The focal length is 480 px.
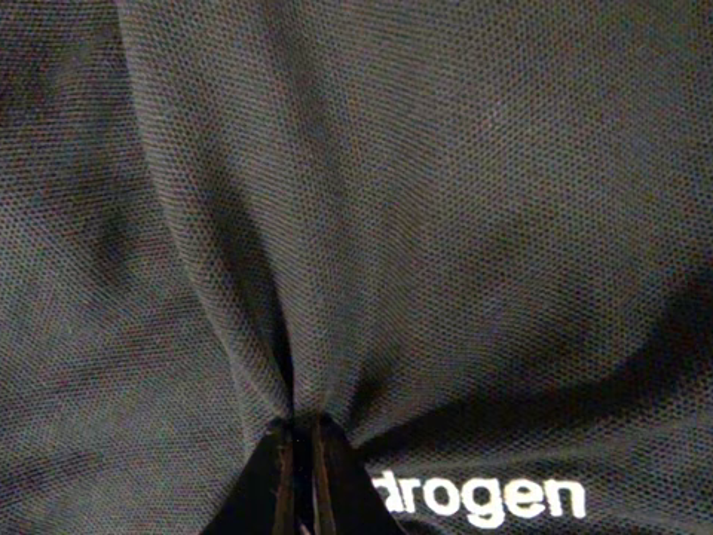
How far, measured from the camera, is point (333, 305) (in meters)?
0.091

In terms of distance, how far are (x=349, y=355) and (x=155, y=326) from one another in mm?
39

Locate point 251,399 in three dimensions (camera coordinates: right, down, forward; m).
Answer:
(-0.021, 0.027, 0.096)

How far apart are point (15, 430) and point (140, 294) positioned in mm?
42

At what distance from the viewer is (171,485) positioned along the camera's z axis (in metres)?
0.103

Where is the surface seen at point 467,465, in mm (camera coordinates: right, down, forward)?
(21, 38, 95)

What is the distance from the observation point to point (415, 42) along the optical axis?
0.269 feet

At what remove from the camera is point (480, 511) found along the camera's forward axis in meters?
0.097

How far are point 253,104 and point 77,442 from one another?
8.0 centimetres

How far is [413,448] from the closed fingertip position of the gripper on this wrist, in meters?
0.021

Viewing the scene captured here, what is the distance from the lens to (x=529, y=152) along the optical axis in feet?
0.280

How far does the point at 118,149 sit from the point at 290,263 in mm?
40

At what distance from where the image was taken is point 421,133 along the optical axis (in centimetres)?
8.6

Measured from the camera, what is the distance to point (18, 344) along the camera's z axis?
0.091 metres

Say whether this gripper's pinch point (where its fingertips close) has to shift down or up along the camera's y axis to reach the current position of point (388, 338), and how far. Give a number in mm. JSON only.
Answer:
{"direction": "up", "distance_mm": 21}

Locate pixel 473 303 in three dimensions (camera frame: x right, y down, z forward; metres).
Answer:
(0.021, 0.007, 0.092)

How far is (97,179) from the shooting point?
87mm

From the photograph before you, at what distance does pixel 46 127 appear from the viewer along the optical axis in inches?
3.25

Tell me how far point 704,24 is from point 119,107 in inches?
3.87

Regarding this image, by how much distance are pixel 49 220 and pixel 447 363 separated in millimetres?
79

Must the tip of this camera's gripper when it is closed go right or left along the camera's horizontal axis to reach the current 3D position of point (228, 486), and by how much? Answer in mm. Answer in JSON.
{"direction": "left", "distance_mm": 19}

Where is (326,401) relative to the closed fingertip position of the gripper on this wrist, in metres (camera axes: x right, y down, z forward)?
(0.003, -0.008, 0.001)
